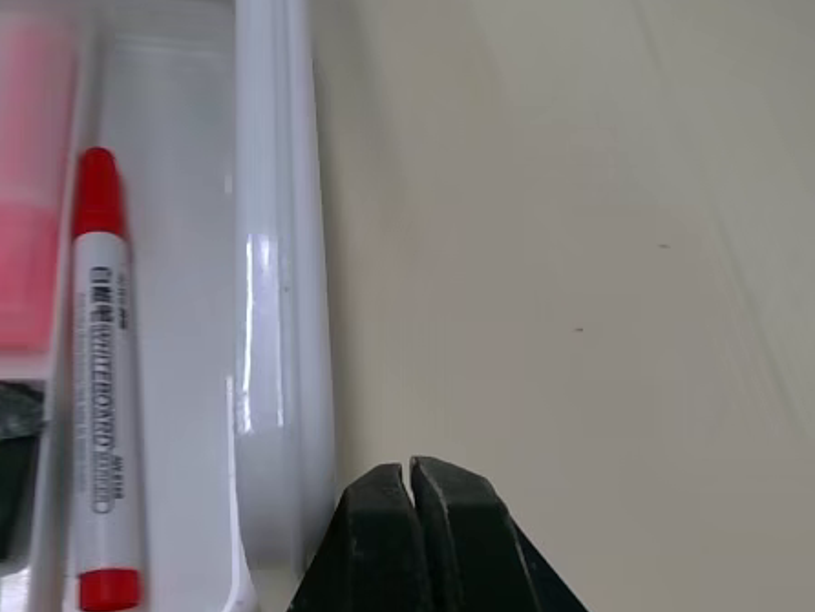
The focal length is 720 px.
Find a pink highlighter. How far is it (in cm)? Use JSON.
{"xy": [4, 253], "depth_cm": 17.9}
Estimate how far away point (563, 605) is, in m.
0.068
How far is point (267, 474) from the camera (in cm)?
8.5
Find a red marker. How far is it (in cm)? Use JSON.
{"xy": [101, 382], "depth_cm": 17.2}
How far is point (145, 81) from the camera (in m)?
0.225
